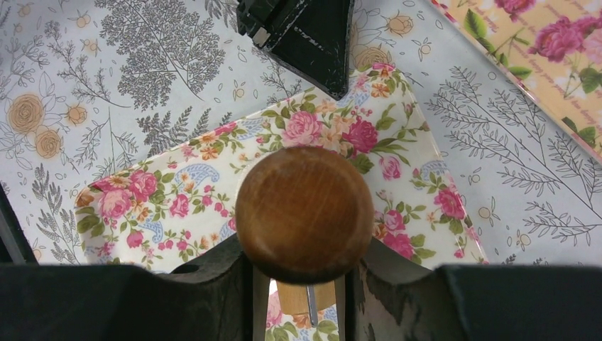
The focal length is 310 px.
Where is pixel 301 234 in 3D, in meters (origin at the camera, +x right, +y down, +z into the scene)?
(-0.001, 0.015, 0.075)

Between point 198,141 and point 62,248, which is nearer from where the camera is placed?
point 198,141

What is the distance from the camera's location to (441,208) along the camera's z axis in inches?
9.08

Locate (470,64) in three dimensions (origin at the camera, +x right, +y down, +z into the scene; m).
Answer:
(0.132, -0.087, 0.241)

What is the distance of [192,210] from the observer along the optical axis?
26.0cm

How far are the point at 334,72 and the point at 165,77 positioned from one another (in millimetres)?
158

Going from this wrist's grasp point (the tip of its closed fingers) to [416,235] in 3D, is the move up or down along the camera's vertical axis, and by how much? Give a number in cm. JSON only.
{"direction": "down", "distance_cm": 2.8}

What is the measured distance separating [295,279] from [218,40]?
0.258 meters

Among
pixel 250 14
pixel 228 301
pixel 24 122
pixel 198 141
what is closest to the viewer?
pixel 228 301

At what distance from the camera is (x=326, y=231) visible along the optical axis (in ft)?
0.246

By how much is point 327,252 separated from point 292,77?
213 millimetres

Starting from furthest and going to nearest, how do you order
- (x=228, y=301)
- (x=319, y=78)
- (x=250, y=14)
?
(x=319, y=78) > (x=250, y=14) > (x=228, y=301)

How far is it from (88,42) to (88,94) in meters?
0.052

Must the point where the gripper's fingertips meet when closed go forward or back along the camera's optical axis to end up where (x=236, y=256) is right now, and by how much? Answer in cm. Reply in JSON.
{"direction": "back", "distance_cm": 6.4}

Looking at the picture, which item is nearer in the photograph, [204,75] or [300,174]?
[300,174]

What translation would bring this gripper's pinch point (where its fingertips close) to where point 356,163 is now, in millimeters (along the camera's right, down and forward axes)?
(43, -26, 94)

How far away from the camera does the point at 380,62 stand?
0.826 feet

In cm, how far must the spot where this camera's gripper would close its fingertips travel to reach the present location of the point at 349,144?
11.2

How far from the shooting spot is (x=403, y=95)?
0.234 metres

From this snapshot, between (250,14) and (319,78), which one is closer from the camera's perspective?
(250,14)

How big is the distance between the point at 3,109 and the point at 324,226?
38.3 centimetres

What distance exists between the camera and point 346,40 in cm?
20.7

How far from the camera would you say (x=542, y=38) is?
23.3 centimetres

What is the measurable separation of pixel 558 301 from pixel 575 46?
28.7 cm

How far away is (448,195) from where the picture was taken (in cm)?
22.9

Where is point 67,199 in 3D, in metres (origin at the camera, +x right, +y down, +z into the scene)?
(-0.219, 0.023, 0.280)

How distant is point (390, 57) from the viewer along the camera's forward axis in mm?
251
